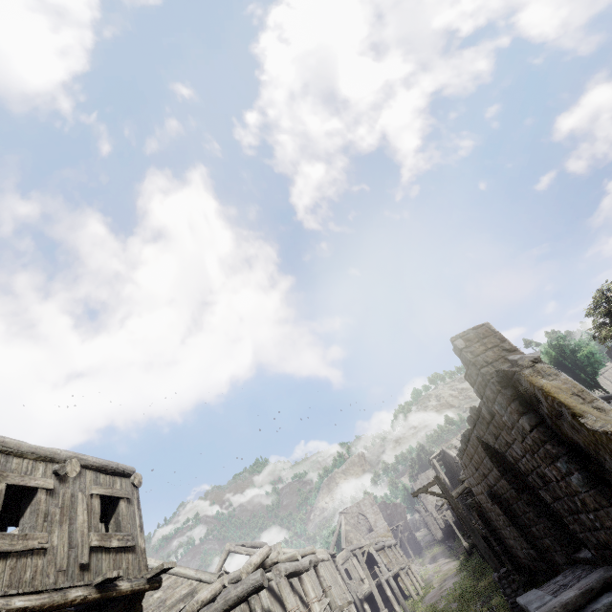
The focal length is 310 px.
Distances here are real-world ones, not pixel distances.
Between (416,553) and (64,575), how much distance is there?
7531cm

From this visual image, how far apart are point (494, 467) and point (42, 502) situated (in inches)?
570

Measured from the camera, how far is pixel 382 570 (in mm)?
26297

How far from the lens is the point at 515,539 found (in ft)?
44.6

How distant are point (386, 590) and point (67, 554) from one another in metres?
27.7

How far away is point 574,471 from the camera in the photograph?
22.8 feet

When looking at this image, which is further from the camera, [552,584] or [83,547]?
[552,584]

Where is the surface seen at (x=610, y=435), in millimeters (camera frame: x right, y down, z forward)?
(5750, 2446, 5777)

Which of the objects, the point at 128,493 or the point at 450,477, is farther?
the point at 450,477

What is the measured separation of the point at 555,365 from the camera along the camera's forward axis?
32.8 metres

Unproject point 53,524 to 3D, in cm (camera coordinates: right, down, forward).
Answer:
(-551, 476, 666)

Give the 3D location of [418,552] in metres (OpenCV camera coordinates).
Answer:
(22.48, 49.26, 61.22)

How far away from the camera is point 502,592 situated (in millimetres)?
11086

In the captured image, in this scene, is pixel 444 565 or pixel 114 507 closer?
pixel 114 507

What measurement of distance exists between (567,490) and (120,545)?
36.9 ft

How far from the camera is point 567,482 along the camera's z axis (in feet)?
24.3

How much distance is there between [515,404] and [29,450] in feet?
39.1

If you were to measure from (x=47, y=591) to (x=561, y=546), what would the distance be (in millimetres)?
14853

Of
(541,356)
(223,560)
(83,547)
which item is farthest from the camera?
(541,356)

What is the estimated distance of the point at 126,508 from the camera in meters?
8.60

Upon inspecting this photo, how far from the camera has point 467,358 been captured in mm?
9062

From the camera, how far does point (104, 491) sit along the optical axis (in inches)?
324

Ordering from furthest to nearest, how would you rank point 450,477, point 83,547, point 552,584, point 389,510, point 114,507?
point 389,510 > point 450,477 > point 552,584 > point 114,507 > point 83,547
